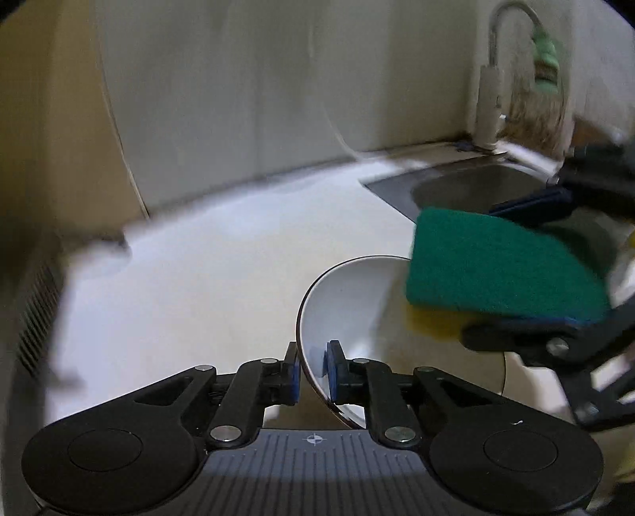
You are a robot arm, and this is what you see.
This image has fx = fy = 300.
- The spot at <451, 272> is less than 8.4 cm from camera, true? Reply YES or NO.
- NO
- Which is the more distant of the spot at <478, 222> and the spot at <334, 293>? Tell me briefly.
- That's the spot at <334, 293>.
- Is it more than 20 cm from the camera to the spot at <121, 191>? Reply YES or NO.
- YES
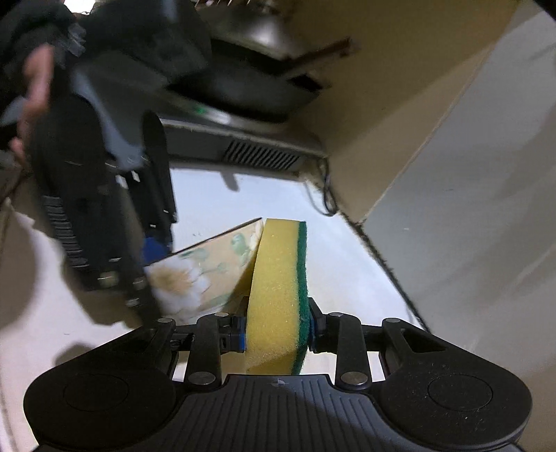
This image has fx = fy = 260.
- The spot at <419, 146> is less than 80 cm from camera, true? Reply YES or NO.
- YES
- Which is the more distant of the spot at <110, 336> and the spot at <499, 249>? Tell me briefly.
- That's the spot at <499, 249>.
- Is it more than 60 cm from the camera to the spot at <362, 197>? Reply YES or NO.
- NO
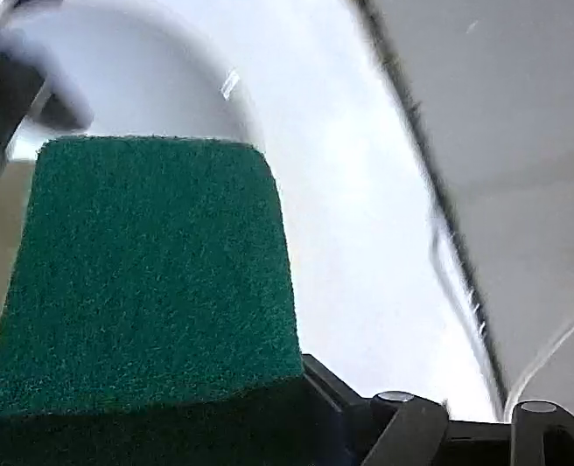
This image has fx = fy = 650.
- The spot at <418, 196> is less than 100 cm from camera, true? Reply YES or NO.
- YES
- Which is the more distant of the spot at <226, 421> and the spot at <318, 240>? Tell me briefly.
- That's the spot at <318, 240>.
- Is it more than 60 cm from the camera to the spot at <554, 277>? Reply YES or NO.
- NO
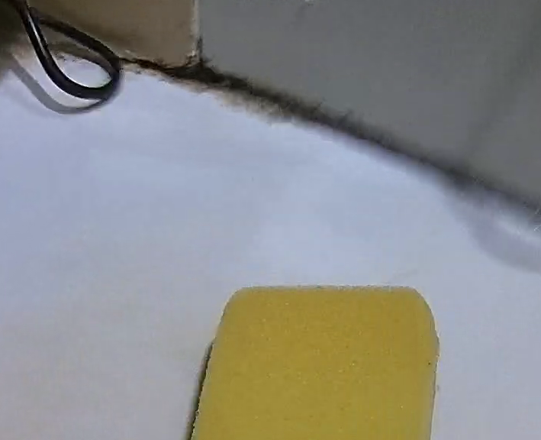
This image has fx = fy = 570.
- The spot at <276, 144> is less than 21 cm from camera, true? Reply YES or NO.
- NO
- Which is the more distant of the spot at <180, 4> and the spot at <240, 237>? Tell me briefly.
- That's the spot at <180, 4>.
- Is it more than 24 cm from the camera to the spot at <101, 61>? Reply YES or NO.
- YES
